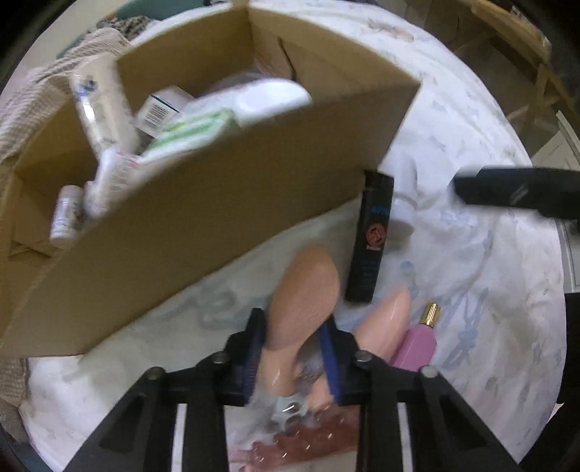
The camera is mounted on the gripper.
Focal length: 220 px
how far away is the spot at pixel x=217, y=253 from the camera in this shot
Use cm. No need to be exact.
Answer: 11 centimeters.
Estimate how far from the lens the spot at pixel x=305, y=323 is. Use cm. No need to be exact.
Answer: 10 centimeters.
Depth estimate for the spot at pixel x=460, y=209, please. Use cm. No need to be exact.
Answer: 15 centimeters.
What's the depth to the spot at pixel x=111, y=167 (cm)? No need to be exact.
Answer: 9 centimeters.
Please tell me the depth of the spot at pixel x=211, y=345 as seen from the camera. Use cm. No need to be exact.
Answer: 12 centimeters.
